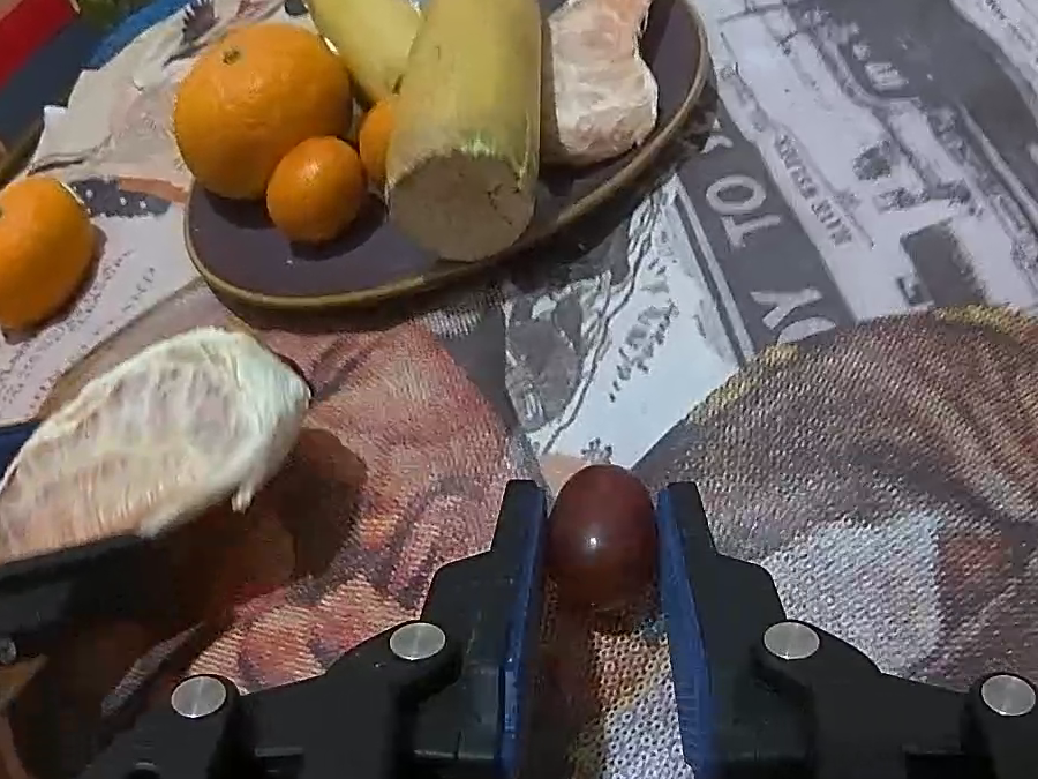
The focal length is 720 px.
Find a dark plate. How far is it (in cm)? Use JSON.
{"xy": [245, 259], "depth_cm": 21.1}
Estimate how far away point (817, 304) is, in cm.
15.7
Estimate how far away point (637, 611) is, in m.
0.12
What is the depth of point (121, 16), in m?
1.27
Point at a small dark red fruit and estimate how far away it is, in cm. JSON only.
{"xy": [603, 529], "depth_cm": 11.6}
